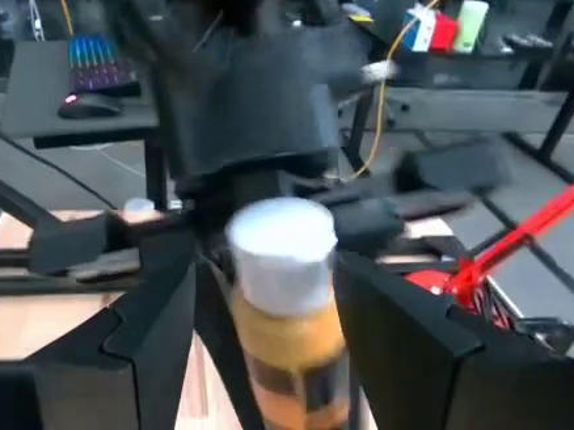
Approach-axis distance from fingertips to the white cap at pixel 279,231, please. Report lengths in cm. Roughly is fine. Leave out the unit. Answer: 1
